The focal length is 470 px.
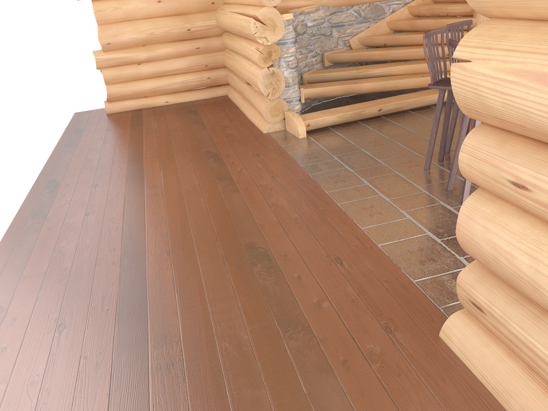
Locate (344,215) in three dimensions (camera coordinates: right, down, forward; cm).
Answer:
(61, 9, 410)

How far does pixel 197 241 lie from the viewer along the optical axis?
397 centimetres

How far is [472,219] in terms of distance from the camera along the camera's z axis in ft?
7.41

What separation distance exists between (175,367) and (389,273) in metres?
1.53

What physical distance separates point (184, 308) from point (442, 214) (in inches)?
87.5

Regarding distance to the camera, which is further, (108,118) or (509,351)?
(108,118)

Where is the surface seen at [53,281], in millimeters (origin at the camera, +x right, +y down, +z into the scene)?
(-1691, 581, 3644)

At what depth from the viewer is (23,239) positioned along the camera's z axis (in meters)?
4.38

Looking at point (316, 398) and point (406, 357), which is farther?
point (406, 357)

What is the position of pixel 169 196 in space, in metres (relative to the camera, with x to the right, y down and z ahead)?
(-1.09, -0.10, 4.94)

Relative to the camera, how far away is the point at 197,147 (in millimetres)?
6372

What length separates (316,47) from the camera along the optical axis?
24.8ft

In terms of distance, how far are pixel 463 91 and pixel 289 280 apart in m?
1.74

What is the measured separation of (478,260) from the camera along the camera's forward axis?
2.33 m

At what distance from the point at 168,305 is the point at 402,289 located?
5.09 ft

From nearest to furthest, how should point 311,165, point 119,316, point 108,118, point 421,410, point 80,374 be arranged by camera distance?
point 421,410 < point 80,374 < point 119,316 < point 311,165 < point 108,118

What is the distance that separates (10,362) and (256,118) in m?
4.99

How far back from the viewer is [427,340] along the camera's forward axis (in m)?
2.63

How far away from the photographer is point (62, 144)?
7300 mm

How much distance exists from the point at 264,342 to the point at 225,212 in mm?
1866

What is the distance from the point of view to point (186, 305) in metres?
3.17

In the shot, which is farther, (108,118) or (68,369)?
(108,118)

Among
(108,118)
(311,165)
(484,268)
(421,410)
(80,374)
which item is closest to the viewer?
(421,410)
